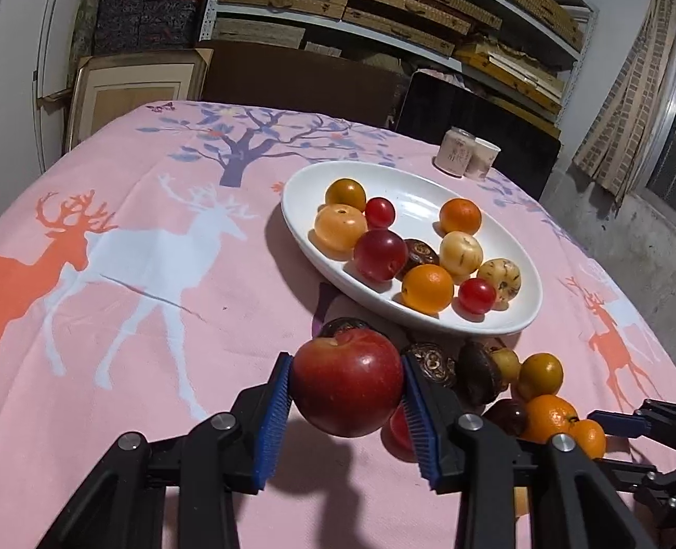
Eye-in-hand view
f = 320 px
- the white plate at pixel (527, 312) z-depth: 23 cm
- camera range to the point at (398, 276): 25 cm
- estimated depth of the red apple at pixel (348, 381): 10 cm
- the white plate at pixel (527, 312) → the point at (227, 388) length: 23 cm
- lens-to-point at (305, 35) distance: 112 cm
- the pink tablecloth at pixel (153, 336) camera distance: 16 cm
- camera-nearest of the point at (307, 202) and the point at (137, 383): the point at (137, 383)
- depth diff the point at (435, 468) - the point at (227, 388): -9 cm
